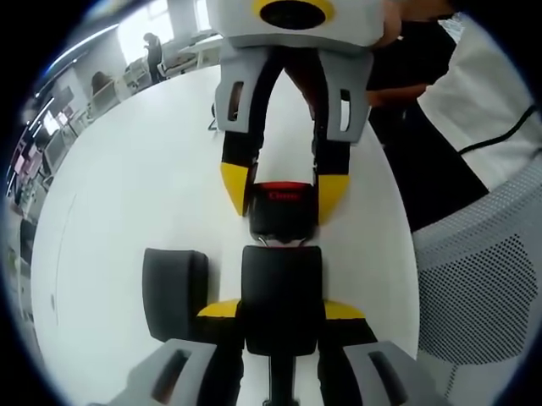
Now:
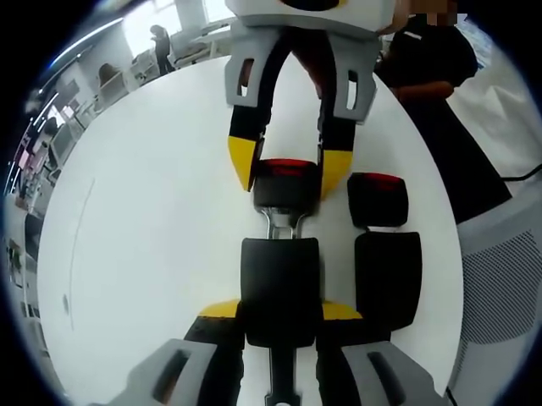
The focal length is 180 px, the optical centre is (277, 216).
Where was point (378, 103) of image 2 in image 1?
hidden
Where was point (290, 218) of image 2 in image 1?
moved
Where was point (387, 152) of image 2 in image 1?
hidden
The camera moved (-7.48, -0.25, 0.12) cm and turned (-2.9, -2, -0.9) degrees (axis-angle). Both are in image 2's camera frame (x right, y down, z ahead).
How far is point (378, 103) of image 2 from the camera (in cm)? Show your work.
Same point in image 1: hidden, so can't triangulate
Depth ~ 21.4 cm
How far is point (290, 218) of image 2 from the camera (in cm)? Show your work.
Same point in image 1: it moved, so can't triangulate
Depth ~ 13.6 cm
